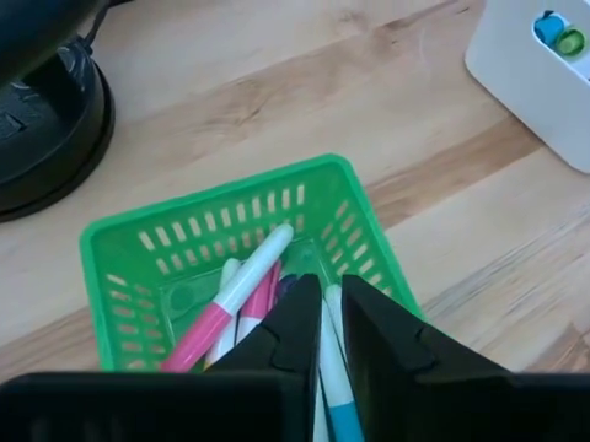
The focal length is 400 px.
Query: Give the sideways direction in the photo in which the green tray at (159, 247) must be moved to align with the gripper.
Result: right
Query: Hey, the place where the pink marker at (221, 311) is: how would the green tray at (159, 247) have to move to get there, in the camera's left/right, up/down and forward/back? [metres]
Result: right: 0.028 m, down: 0.028 m and back: 0.001 m
